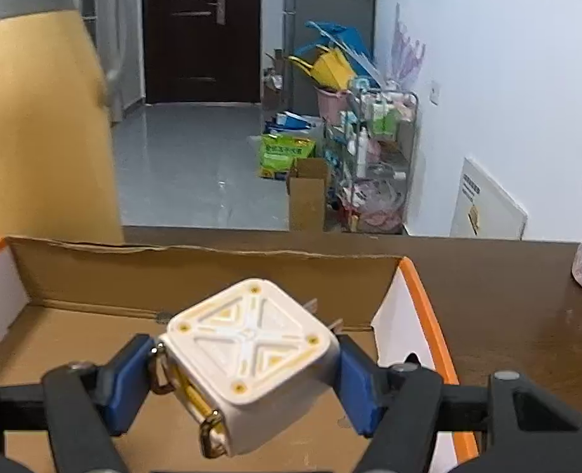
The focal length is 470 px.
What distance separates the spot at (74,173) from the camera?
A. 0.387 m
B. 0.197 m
A. 0.387 m
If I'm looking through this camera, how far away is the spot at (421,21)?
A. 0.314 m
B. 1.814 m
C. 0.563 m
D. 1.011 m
B. 1.814 m
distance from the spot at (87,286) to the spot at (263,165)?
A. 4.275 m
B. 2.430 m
B. 2.430 m
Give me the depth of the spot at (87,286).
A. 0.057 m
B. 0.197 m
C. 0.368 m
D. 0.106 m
C. 0.368 m
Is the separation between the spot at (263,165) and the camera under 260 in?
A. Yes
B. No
A. Yes
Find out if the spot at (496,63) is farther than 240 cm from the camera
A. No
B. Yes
A. No
